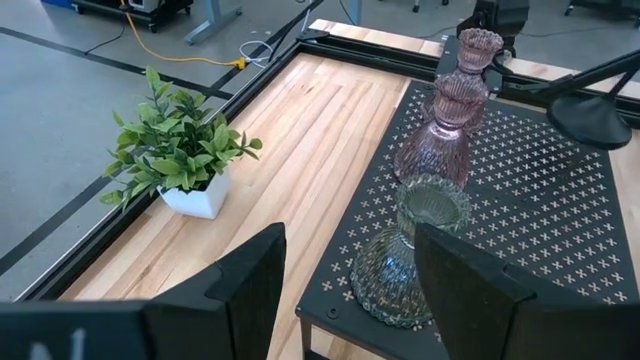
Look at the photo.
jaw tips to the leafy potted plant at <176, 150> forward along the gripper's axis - 22.2 cm
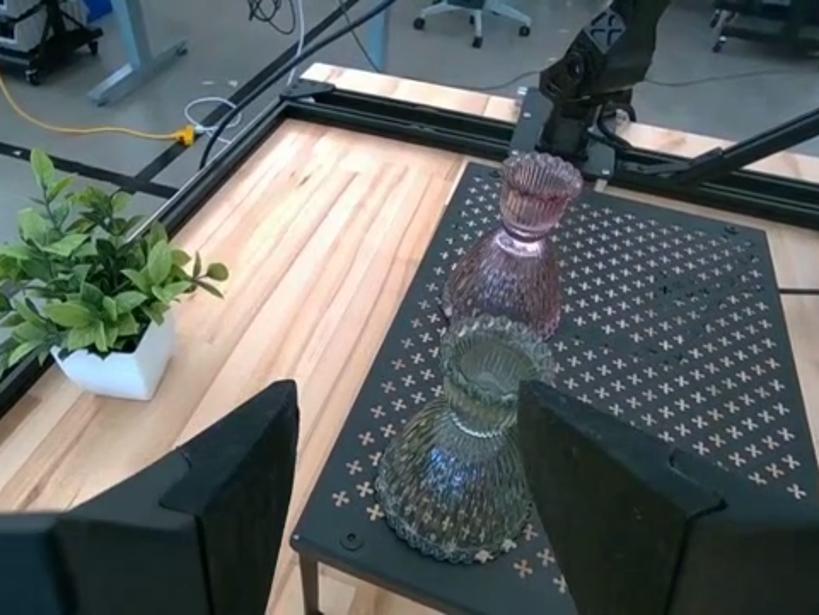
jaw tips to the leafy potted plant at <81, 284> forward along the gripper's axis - 23.6 cm
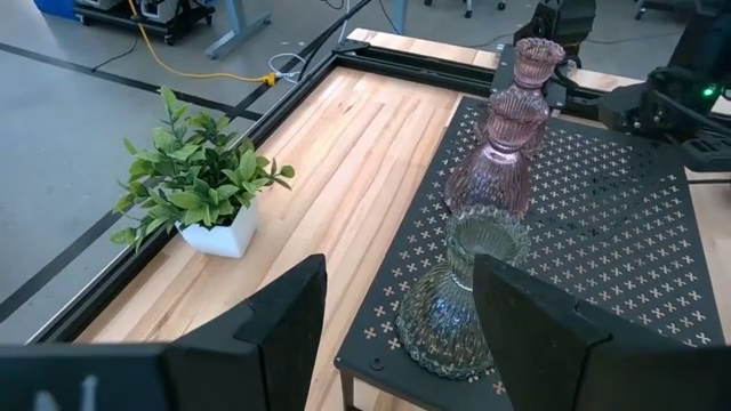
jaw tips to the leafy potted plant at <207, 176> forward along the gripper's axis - 24.4 cm
